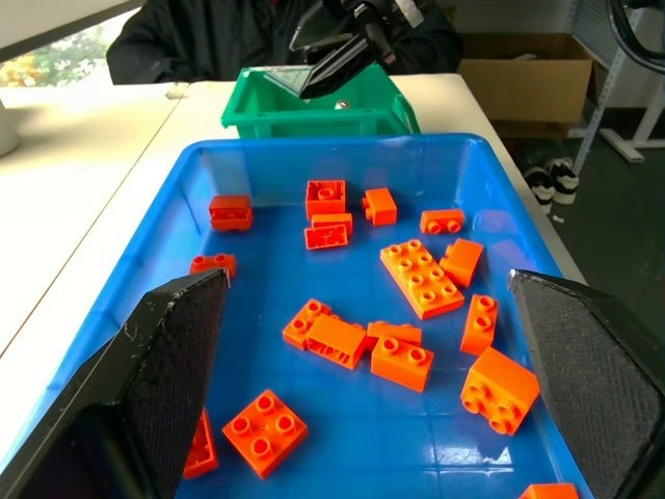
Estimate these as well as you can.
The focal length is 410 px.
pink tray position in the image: No pink tray in view
estimated depth of the tray near [198, 173]: 31.8 cm
the spot at [441, 353] camera range: 23.4 cm
